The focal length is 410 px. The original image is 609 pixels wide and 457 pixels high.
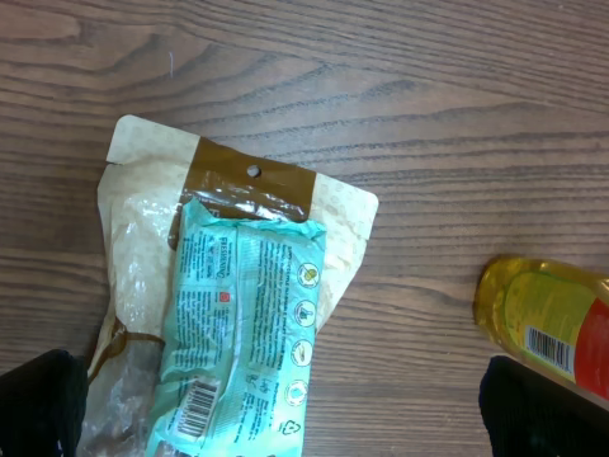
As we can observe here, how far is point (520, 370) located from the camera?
0.09m

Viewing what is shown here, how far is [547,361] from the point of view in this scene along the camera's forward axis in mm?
237

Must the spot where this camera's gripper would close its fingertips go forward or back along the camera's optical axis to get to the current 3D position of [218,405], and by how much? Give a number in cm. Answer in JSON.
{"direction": "forward", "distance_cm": 10.1}

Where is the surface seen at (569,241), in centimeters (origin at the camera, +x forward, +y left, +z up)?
(29.1, -18.0, -0.9)

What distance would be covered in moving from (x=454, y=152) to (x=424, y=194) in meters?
0.03

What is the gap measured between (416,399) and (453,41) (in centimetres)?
23.0

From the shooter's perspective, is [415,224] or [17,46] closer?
[17,46]

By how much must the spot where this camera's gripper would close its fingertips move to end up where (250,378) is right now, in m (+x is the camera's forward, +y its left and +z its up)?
(0.102, 0.019, -0.039)

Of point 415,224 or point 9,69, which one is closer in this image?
point 9,69

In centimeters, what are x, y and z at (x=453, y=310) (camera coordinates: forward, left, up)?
(27.8, -9.8, -5.4)

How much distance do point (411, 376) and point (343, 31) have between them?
0.723 ft

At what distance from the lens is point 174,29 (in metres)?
0.21

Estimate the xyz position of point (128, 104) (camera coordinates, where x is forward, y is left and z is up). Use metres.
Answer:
(0.214, 0.094, 0.066)

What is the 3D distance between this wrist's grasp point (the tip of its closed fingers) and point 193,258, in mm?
114

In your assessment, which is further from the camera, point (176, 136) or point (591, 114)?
point (591, 114)

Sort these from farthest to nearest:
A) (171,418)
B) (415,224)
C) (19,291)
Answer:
(415,224)
(19,291)
(171,418)

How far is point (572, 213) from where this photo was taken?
11.38 inches

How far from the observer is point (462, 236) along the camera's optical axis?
272 millimetres

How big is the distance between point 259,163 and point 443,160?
0.379 ft

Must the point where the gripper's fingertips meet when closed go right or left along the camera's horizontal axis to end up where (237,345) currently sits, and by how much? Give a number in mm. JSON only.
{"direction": "left", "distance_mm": 26}

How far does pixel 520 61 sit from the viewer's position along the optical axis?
0.866 feet

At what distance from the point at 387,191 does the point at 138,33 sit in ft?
0.54

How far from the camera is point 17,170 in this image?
20.5 cm

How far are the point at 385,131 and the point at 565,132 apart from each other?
125 mm

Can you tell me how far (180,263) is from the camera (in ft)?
0.65

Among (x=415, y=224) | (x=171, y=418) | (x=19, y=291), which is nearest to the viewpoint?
(x=171, y=418)

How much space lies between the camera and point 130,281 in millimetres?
199
